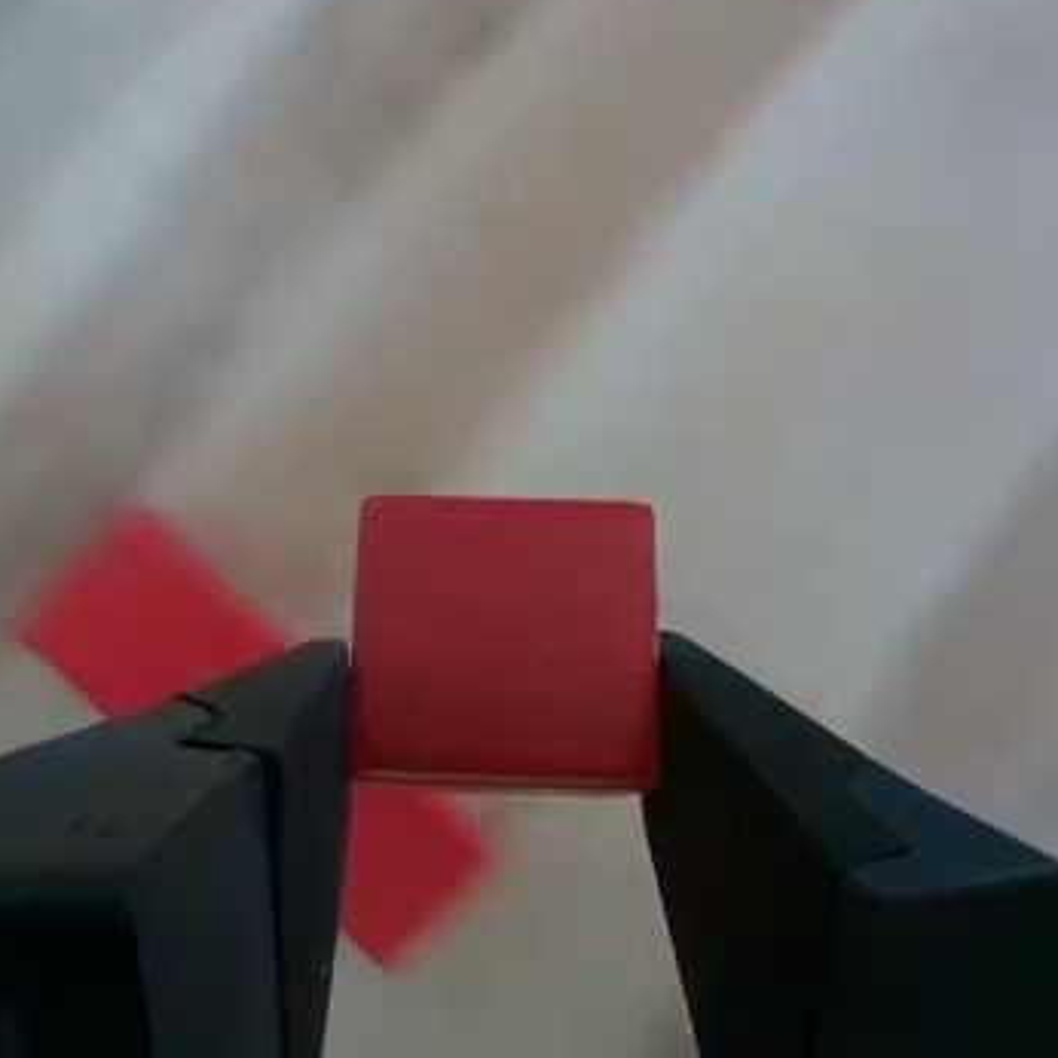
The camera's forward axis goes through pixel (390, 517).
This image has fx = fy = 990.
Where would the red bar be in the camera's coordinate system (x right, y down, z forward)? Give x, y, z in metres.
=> -0.045, 0.021, 0.178
